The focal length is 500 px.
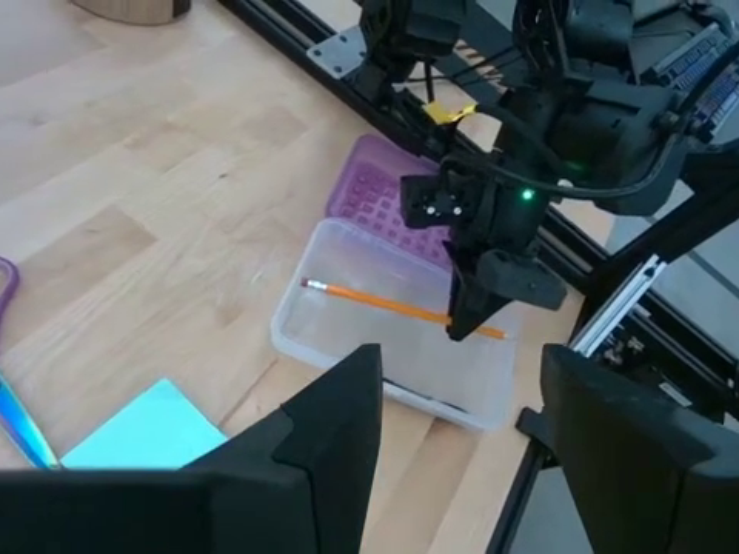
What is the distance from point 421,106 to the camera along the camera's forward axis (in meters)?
0.61

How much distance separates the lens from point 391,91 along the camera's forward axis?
1.930 ft

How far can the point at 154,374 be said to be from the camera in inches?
15.00

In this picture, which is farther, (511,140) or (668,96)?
(511,140)

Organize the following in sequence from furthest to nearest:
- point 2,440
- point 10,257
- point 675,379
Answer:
point 675,379 → point 10,257 → point 2,440

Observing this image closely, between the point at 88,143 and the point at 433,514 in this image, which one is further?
the point at 88,143

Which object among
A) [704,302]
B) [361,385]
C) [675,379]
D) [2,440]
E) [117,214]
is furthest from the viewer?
[704,302]

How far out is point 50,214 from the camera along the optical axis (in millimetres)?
415

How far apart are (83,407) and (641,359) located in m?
0.60

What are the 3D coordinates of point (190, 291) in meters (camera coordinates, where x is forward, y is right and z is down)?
(0.423, -0.145, 0.012)

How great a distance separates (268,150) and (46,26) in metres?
0.23

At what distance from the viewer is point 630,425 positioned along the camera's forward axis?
0.07 metres

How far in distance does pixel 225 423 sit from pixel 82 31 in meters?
0.41

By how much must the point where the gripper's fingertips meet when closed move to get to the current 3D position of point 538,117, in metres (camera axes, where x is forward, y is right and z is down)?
(0.224, 0.095, -0.129)

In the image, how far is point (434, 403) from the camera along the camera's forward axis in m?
0.43

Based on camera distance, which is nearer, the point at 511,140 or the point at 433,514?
the point at 511,140

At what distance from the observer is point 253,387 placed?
40.0 cm

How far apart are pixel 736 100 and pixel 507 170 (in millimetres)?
832

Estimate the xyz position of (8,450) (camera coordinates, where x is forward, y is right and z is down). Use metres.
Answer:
(0.331, -0.223, 0.108)

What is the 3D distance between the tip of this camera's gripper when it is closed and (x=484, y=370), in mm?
382

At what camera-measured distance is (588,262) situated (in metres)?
0.62

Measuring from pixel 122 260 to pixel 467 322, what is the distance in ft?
0.92

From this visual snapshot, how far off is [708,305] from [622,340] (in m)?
2.16

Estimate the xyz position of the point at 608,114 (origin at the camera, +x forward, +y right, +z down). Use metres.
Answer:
(0.299, 0.150, -0.102)

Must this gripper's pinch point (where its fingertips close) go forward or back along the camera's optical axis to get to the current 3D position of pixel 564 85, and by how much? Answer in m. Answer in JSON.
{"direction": "forward", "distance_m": 0.205}

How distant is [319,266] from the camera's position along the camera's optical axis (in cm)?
46.9

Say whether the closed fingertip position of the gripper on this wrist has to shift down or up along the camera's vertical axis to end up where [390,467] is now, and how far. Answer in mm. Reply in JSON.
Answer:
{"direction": "down", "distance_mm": 135}
